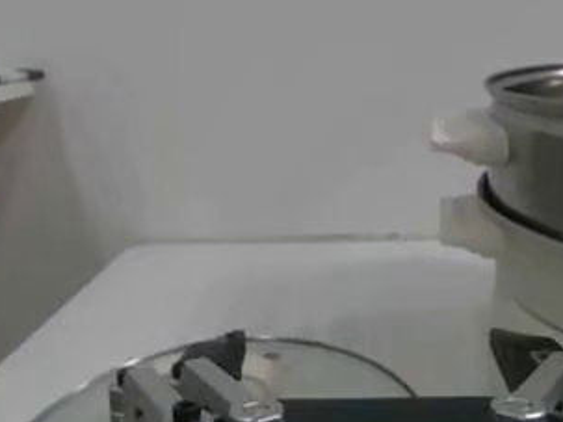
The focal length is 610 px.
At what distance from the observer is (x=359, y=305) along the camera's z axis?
1.911 ft

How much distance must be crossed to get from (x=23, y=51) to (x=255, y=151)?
0.300 metres

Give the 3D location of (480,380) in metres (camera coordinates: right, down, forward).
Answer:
(0.150, 0.127, 0.449)

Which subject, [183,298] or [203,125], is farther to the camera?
[203,125]

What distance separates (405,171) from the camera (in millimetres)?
711

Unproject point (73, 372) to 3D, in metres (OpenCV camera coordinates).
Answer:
(-0.167, 0.131, 0.516)

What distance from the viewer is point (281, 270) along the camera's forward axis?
0.676m

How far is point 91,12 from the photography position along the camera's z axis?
72.0 centimetres

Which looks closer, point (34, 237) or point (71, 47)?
point (71, 47)

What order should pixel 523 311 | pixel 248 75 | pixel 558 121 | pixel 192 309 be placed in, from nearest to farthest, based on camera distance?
pixel 558 121, pixel 523 311, pixel 192 309, pixel 248 75

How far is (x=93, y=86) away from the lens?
2.450 feet

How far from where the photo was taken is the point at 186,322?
582 millimetres

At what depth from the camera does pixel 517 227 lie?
336mm

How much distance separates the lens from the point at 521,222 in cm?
33.5

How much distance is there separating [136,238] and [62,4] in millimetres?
292

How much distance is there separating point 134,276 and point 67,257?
0.172m

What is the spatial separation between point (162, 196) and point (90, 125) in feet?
0.397

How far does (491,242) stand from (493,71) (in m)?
0.357

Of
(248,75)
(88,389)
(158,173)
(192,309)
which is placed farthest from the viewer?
(158,173)

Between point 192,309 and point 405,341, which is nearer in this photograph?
point 405,341

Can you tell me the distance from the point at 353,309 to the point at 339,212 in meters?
0.189

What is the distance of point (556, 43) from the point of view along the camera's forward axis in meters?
0.636

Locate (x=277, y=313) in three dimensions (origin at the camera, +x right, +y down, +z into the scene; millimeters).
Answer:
(-2, 96, 582)
